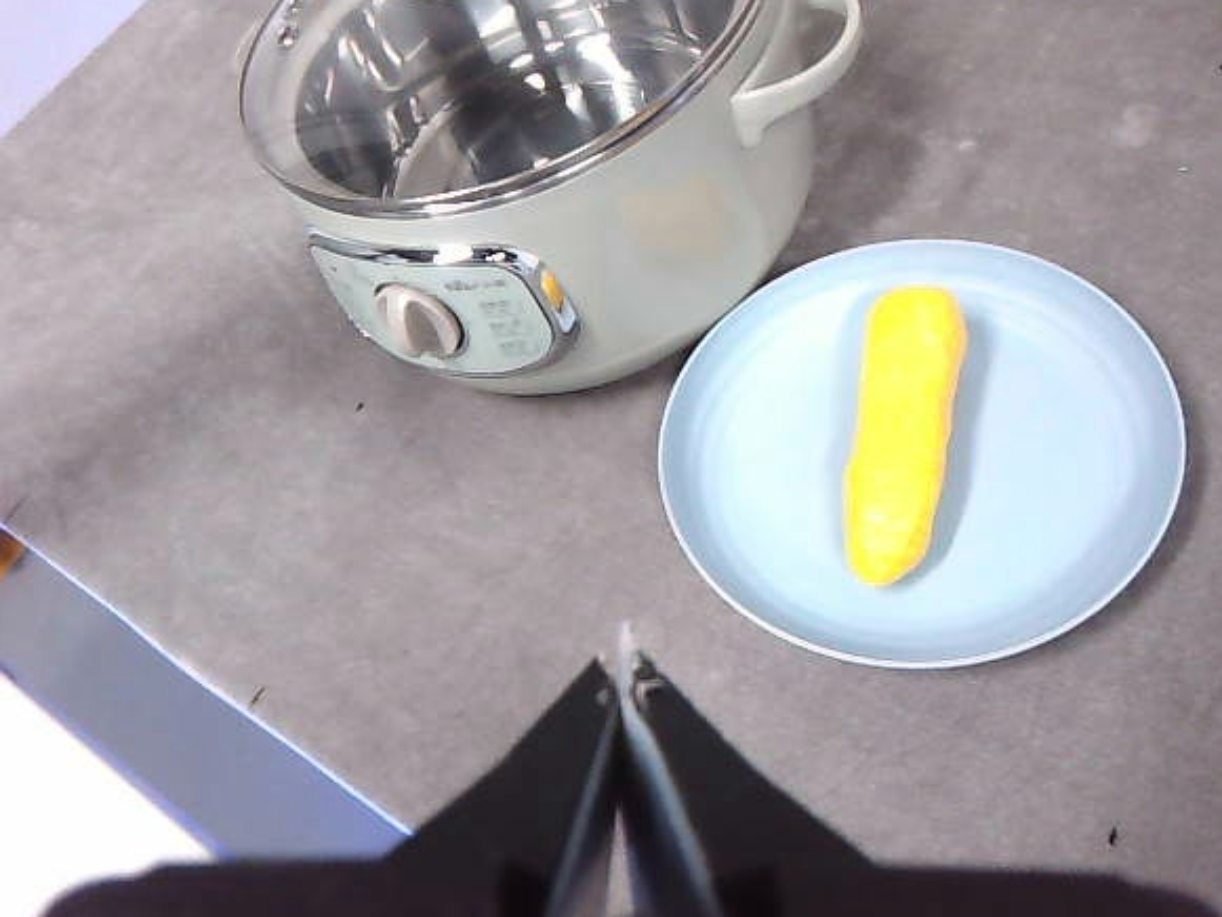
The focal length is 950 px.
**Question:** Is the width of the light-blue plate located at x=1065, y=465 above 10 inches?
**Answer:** No

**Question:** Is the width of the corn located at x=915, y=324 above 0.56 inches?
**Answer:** Yes

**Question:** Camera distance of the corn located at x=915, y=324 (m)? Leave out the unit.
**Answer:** 0.381

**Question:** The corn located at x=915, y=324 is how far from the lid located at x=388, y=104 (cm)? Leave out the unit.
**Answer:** 28.1

